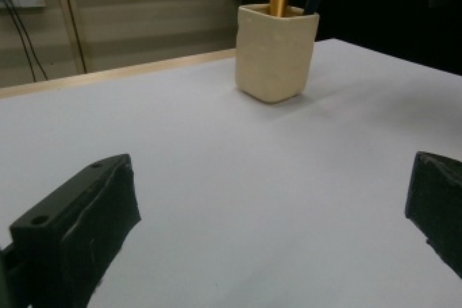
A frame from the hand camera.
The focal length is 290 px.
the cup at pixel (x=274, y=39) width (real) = 9.5 centimeters.
